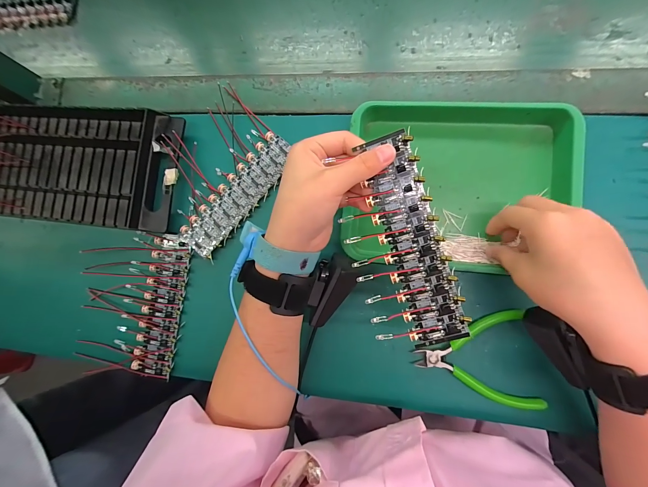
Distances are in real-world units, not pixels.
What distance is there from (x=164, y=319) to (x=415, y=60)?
409 millimetres

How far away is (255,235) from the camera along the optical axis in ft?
0.75

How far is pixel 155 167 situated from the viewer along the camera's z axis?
339 millimetres

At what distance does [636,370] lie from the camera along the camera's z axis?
17.8 cm

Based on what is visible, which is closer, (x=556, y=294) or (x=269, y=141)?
(x=556, y=294)

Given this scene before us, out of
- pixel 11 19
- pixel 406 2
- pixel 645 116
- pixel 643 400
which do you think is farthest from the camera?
pixel 11 19

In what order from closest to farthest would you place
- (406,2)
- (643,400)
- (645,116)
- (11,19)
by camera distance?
(643,400)
(645,116)
(406,2)
(11,19)

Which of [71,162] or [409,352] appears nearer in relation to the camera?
[409,352]

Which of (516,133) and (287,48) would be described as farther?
(287,48)

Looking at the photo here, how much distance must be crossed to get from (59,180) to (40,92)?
0.12 metres

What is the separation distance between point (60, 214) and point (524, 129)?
53.9 cm

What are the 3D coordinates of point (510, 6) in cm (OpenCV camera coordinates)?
(20.9, -26.5, 32.2)

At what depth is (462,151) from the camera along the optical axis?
0.970 ft

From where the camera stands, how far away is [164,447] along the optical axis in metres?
0.21

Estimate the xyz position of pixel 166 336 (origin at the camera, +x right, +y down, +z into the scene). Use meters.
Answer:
(-0.178, 0.105, 0.326)

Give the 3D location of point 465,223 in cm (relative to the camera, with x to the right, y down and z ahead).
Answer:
(14.4, -2.0, 29.3)

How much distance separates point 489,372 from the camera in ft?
0.91

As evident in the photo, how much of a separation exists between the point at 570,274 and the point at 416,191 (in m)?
0.12

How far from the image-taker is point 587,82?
0.29 metres

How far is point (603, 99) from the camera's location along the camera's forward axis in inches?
11.32

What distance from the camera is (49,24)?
15.75 inches

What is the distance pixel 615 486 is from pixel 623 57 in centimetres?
39.6

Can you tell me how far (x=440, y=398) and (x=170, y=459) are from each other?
0.24m
